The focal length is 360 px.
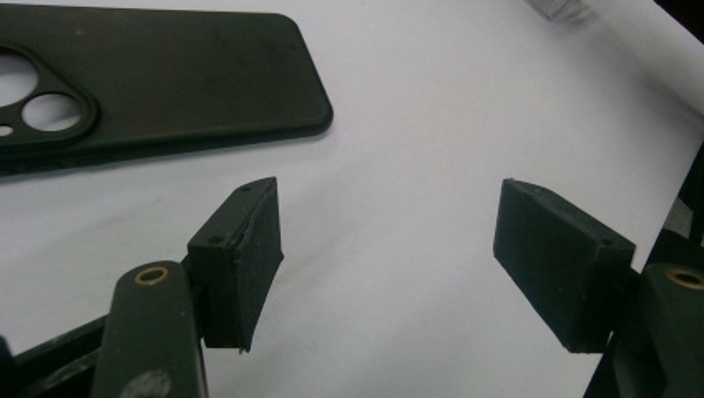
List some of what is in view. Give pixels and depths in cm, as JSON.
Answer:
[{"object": "black case", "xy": [158, 78], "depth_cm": 15.6}]

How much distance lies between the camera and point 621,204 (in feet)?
0.816

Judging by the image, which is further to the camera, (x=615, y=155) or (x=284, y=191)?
(x=615, y=155)

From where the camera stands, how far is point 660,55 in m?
0.373

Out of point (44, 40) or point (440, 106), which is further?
point (440, 106)

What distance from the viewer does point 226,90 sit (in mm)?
166

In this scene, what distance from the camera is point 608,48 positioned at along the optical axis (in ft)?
1.121

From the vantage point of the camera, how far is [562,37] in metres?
0.320

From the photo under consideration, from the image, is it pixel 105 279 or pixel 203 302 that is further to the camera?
pixel 105 279

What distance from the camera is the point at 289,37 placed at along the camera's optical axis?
19.4cm

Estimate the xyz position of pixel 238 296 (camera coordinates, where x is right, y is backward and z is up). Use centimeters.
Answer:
(-2.3, -7.1, -1.9)

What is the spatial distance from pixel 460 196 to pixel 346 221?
0.071m

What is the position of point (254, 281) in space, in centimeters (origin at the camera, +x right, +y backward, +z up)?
(-2.2, -8.1, -1.8)

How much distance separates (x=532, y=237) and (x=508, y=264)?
16mm

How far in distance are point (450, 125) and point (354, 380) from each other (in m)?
0.154

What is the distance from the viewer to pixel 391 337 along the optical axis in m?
0.153

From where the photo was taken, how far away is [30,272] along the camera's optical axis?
0.120 metres

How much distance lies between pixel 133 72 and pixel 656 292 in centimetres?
18.6
